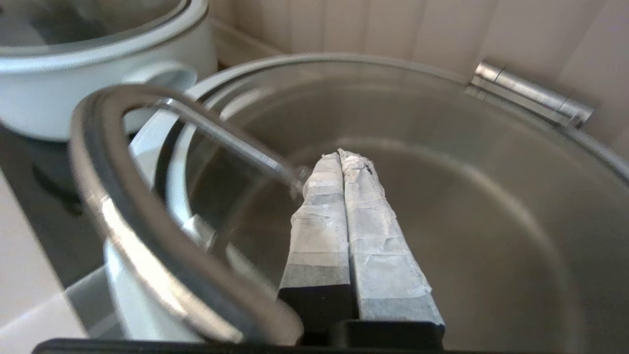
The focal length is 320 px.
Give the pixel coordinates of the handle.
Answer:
[221, 134]

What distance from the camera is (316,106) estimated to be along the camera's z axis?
0.308 m

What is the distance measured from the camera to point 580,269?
227 millimetres

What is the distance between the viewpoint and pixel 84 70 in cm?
34.5

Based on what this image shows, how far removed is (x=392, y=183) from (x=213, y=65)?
0.351 m

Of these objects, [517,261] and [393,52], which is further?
[393,52]

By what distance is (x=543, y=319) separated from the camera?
222mm

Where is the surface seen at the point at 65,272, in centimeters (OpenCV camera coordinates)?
(-23.0, 8.6, 28.6)

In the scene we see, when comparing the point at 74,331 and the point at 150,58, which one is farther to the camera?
the point at 150,58

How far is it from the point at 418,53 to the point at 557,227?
247 mm

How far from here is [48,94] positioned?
1.170ft

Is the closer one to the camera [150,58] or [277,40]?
[150,58]

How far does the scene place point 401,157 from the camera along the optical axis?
0.324 m

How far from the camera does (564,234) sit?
247 mm

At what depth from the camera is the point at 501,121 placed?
298 millimetres

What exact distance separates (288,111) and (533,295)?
251 millimetres

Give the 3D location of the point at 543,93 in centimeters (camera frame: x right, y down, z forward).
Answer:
(21.9, -8.1, 30.0)

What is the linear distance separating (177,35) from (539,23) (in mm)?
401
